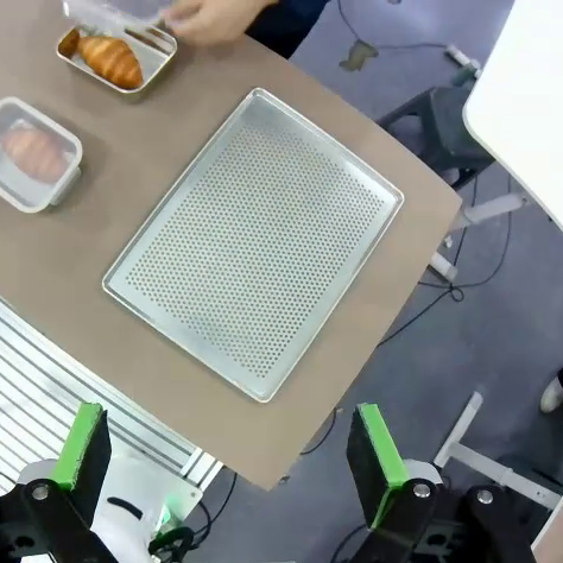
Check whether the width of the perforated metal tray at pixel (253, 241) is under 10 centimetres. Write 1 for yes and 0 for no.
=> 0
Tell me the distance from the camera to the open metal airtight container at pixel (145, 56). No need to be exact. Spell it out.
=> Sixty-four centimetres.
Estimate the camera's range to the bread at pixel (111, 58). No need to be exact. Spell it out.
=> Sixty centimetres.
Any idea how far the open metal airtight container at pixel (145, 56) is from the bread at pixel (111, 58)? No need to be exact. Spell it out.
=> Seven centimetres.
